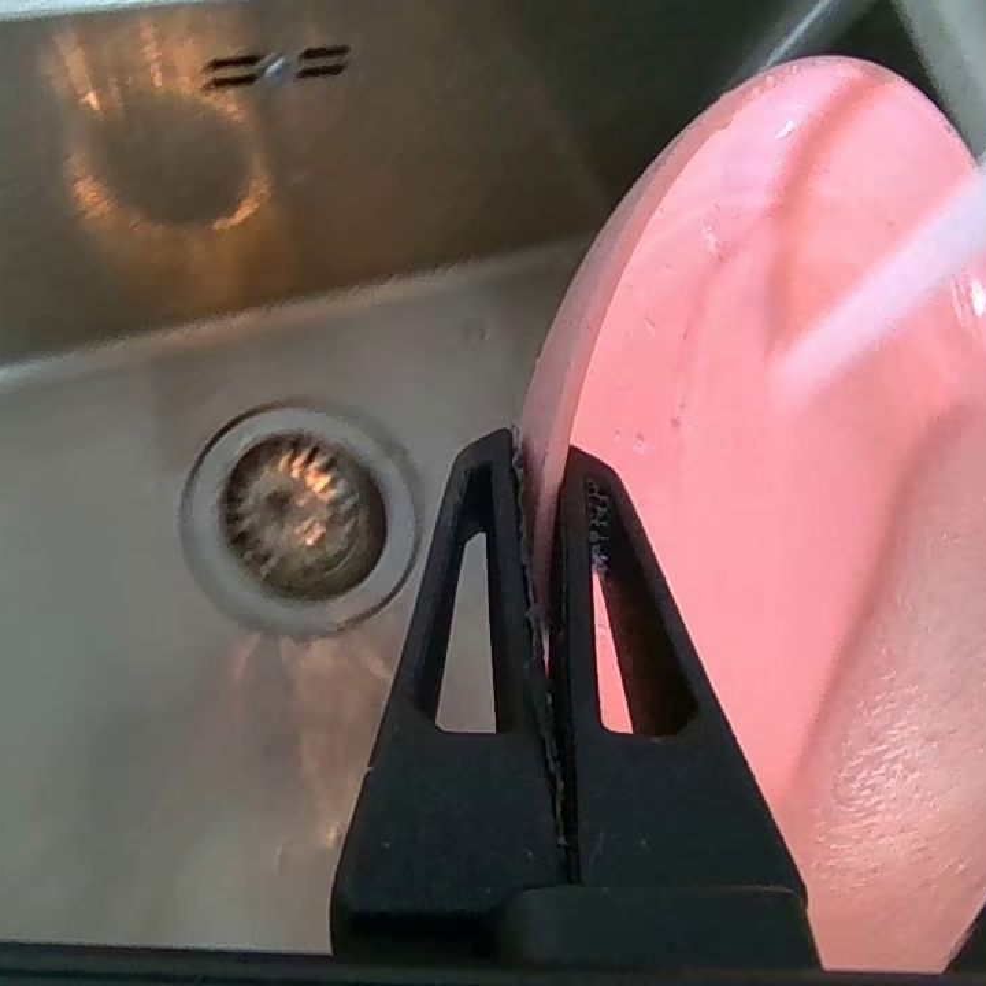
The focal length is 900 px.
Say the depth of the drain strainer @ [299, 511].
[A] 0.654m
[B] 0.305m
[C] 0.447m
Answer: [C] 0.447m
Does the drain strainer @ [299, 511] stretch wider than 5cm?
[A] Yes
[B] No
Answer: [A] Yes
